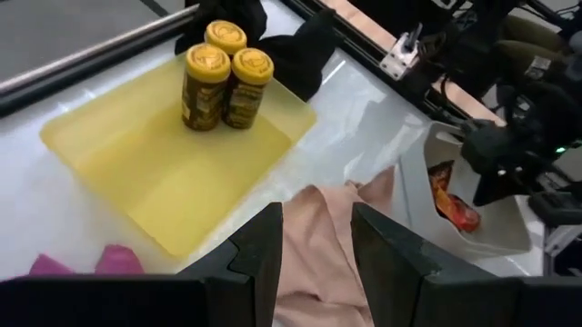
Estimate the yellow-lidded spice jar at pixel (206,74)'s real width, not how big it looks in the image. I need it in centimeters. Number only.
4.7
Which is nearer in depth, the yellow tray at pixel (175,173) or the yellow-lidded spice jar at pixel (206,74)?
yellow-lidded spice jar
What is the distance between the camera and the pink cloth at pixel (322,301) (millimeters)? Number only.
330
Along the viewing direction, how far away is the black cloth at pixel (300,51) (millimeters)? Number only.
466
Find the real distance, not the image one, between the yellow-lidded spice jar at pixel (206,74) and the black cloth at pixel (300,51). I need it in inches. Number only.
7.9
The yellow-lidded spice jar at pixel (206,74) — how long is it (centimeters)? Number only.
11.0
